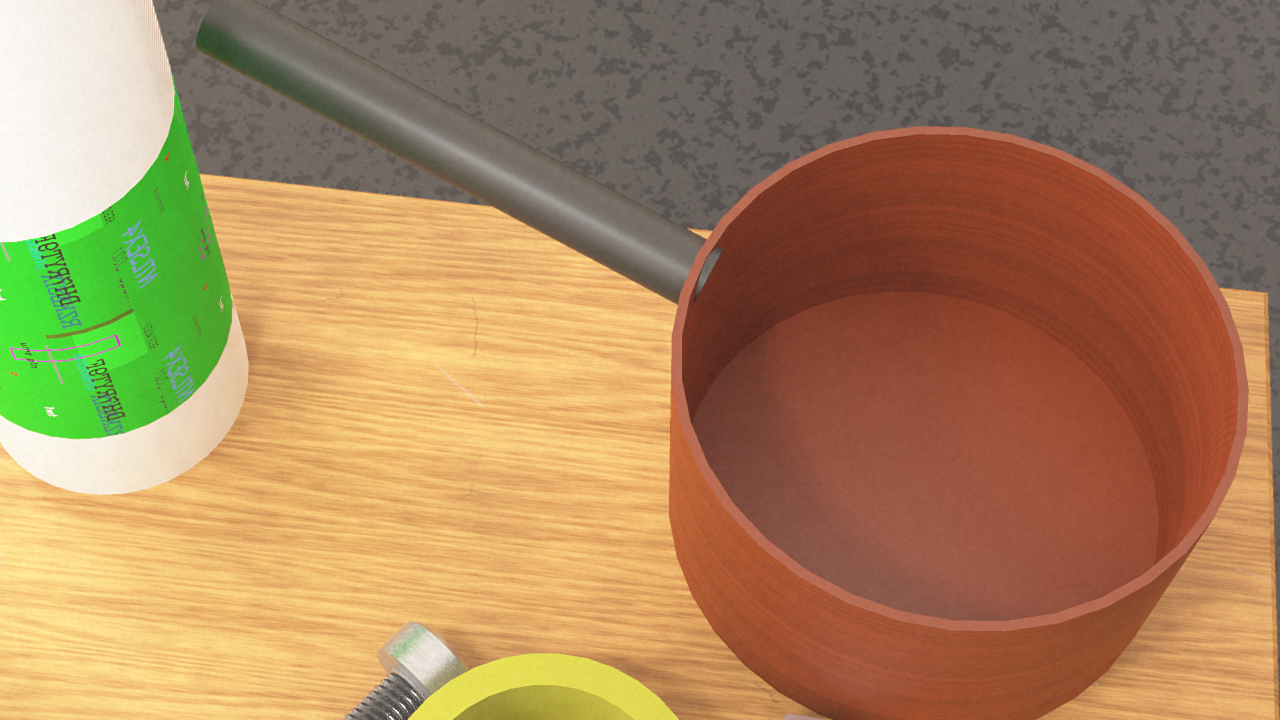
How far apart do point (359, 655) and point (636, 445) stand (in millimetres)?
116

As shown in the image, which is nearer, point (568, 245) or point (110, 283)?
point (110, 283)

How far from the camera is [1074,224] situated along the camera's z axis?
0.701 metres

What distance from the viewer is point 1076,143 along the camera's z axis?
66.12 inches

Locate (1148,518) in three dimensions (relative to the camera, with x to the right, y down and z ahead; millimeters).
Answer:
(168, 52, 721)

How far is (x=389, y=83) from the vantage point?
26.16 inches

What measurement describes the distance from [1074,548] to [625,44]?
1059 mm

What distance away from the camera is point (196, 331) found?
2.212 feet

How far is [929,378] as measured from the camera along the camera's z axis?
29.33 inches

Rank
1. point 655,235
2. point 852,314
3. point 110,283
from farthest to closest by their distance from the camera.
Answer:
point 852,314 > point 655,235 > point 110,283

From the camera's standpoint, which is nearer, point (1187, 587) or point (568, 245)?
point (568, 245)

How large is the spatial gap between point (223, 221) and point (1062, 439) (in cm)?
30.2

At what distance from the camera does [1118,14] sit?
68.58 inches

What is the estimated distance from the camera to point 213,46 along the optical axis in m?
0.667

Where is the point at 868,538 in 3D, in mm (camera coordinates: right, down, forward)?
(75, 58, 715)

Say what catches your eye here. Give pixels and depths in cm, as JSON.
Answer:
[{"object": "pot", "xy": [884, 390], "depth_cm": 74.2}]

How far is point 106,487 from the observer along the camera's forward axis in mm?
717

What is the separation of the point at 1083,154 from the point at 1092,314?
97.6cm
